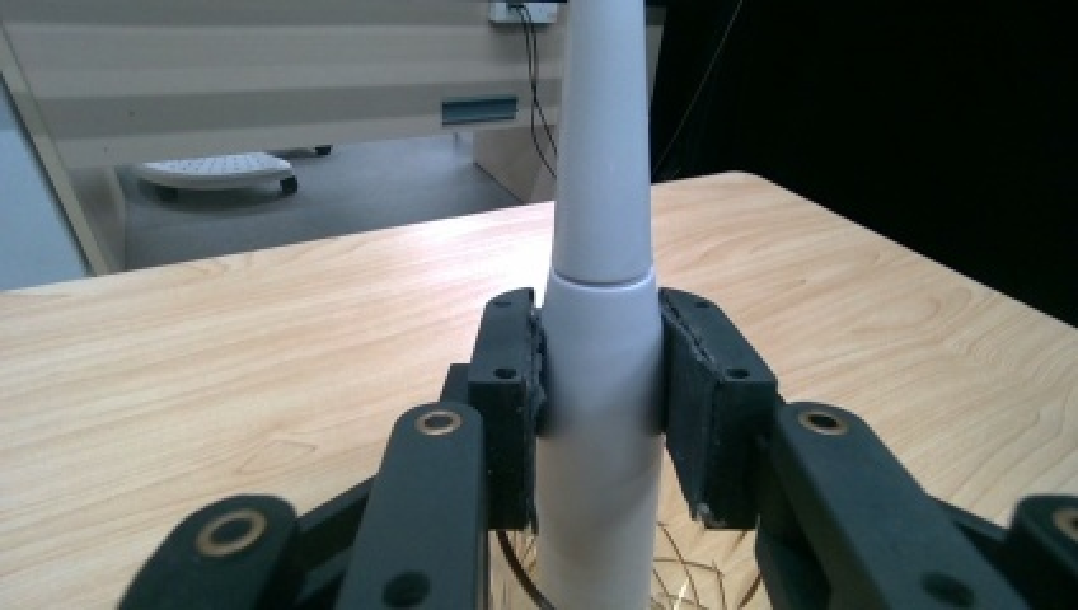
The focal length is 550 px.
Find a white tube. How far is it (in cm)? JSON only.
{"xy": [601, 446], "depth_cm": 9.3}
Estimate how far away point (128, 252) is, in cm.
133.9
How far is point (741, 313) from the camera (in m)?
0.357
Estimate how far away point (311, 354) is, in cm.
28.9
